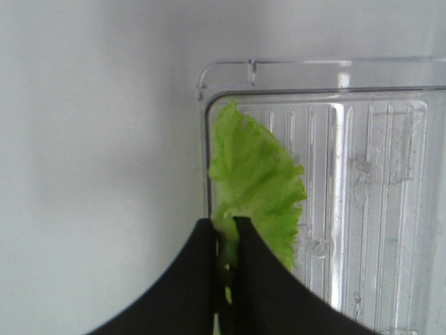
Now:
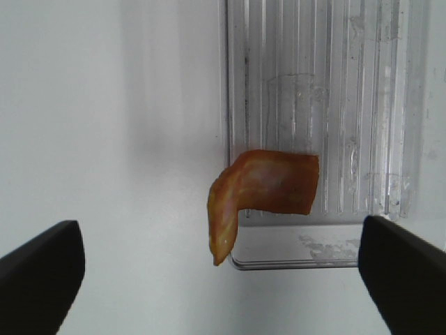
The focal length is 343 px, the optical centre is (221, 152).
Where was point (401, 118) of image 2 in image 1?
[410, 269]
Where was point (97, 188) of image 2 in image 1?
out of view
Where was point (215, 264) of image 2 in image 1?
out of view
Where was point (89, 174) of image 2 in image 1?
out of view
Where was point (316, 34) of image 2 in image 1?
[314, 179]
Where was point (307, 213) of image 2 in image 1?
out of view
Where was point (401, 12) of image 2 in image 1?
[413, 152]
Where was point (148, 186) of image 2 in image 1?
out of view
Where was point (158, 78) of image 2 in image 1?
[116, 241]
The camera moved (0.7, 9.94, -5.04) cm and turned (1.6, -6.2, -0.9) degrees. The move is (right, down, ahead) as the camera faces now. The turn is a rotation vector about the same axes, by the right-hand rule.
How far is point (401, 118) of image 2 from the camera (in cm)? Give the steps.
Match in image 1: (410, 269)
Lens distortion: small
With the camera's turn undone = (410, 269) rotated by (-1.6, 6.2, 0.9) degrees = (462, 292)
Parallax in y = 292 − 118 = 174 px
Pixels from centre = 292 − 152 = 140 px
Depth = (focal length × move down − pixels from centre × move ahead) ÷ parallax = (343 × 9.94 − 140 × (-5.04)) ÷ 174 = (3409.42 − (-705.6)) ÷ 174 = 4115.02 ÷ 174 = 23.6 cm
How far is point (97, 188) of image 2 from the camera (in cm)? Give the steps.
Match in image 1: out of view, so can't triangulate
Depth ≈ 24.0 cm
